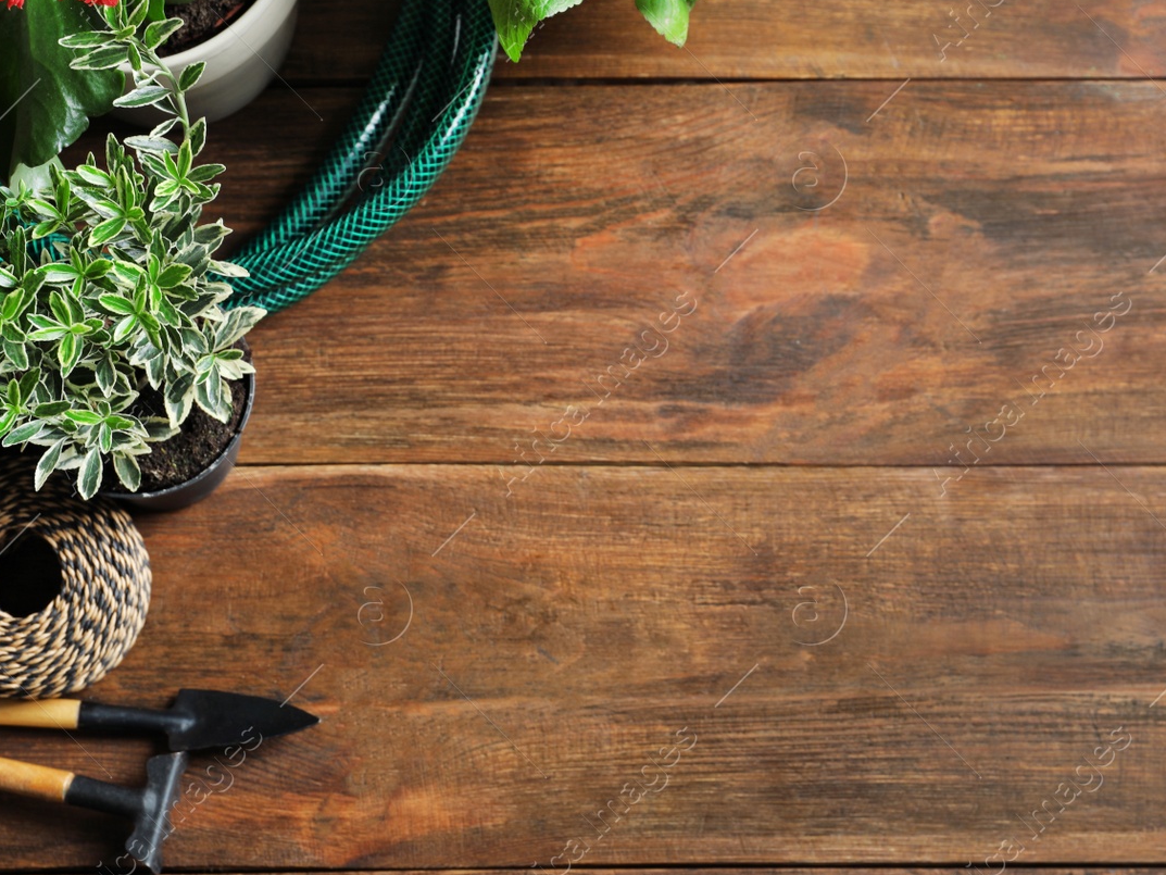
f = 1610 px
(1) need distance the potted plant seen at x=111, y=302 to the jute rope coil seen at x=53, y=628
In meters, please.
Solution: Best guess: 0.190 meters.
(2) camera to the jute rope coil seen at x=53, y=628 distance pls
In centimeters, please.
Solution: I'd say 74.3 centimeters.
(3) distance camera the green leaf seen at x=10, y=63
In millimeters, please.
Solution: It's 693 millimeters away.
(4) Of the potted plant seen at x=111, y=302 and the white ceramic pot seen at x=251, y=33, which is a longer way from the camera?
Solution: That's the white ceramic pot.
